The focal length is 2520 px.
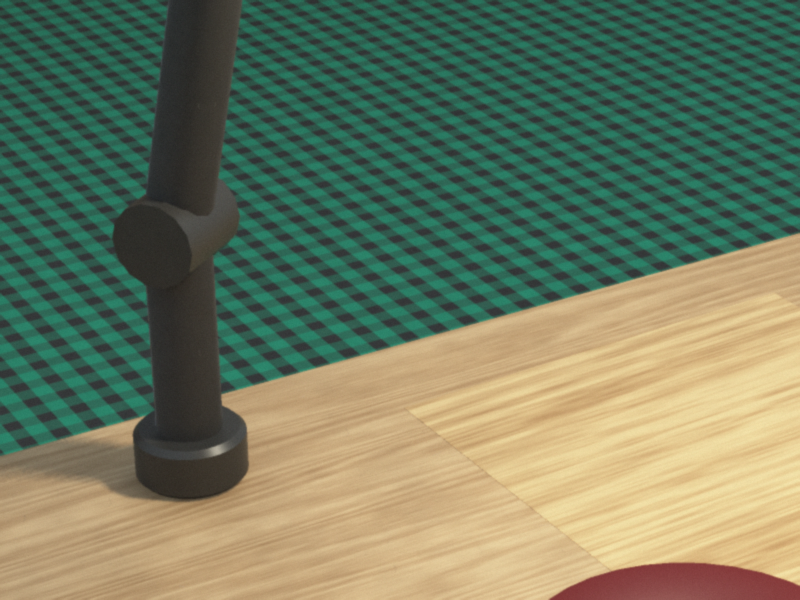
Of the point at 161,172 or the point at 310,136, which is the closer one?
the point at 161,172

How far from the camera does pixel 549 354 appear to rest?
1.762m

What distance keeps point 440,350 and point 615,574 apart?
33.0cm

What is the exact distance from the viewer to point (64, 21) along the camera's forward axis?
4188 mm

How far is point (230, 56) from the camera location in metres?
1.475

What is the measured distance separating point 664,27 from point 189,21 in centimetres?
272.9

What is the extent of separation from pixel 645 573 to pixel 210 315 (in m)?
0.313

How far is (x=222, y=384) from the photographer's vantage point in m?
3.044

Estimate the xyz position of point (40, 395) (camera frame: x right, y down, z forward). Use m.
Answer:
(-0.433, 0.115, 3.028)

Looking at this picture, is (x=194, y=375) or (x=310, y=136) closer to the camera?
(x=194, y=375)

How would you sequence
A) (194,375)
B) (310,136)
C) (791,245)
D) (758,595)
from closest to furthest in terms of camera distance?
(758,595) < (194,375) < (791,245) < (310,136)

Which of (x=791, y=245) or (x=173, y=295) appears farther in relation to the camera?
(x=791, y=245)

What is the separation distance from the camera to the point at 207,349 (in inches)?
61.76

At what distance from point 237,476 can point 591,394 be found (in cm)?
26.1

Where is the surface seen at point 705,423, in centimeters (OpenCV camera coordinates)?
(20.3, 8.2, 166.9)

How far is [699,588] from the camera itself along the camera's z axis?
1472mm

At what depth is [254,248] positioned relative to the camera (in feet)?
11.108

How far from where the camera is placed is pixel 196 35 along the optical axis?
4.777ft

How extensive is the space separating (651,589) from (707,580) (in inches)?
1.35

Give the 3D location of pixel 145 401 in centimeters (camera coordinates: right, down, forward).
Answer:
(-30.5, 12.1, 301.0)

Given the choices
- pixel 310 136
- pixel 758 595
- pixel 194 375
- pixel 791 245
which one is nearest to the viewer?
pixel 758 595

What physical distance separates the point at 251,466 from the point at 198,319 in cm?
12.5

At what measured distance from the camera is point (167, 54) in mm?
1473
